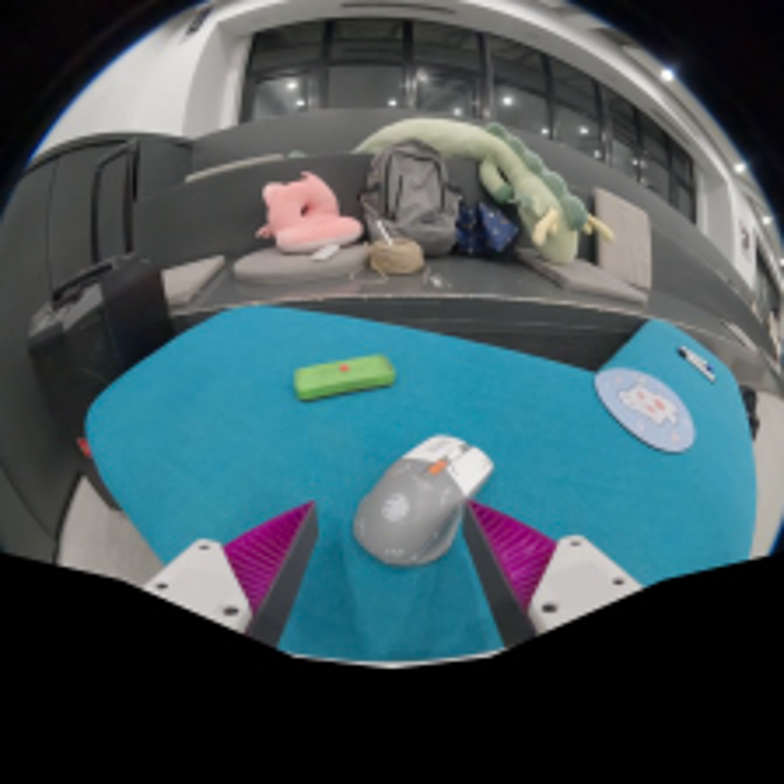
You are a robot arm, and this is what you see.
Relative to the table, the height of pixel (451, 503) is 3.3 cm.
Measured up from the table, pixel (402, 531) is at 2.9 cm.
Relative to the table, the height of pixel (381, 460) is 0.0 cm.
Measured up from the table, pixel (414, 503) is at 3.7 cm.
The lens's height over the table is 20.6 cm.
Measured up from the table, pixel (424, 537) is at 2.6 cm.
